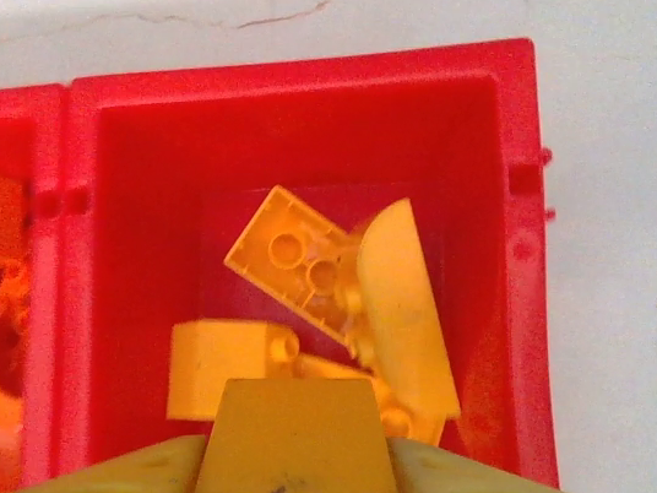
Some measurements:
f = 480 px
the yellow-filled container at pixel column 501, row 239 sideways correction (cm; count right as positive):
+4.8
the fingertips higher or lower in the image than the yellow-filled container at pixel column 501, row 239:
lower
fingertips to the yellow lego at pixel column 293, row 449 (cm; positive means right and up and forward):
(-0.1, +1.2, -0.9)
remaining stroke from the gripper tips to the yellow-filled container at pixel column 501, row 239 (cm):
3.7
